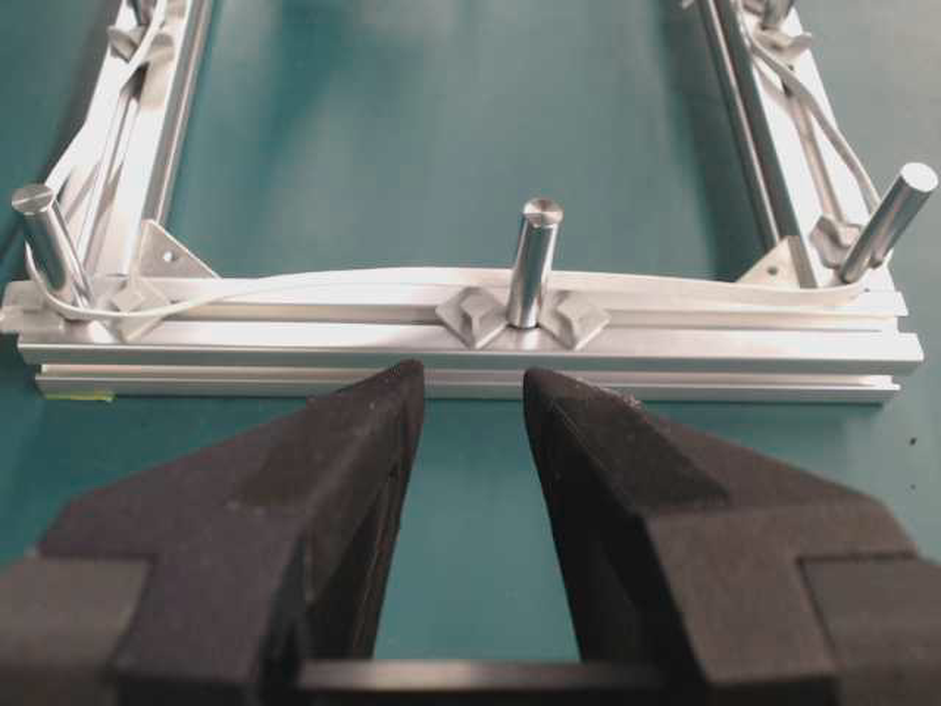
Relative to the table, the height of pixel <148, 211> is 1.9 cm.
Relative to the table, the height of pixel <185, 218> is 0.0 cm.
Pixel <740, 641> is 23.1 cm above the table.
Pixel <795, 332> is 2.3 cm above the table.
